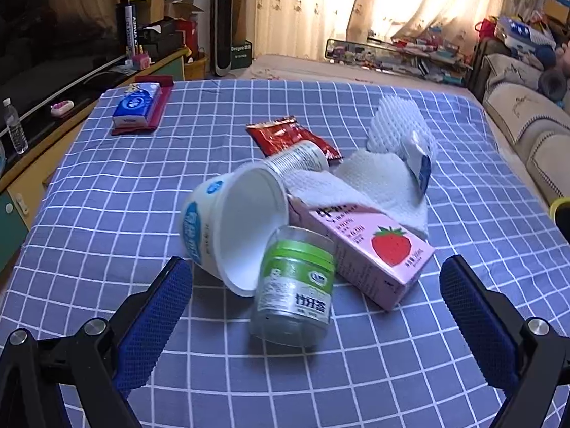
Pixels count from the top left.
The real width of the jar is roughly 4.8 cm.
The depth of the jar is 17.6 cm.
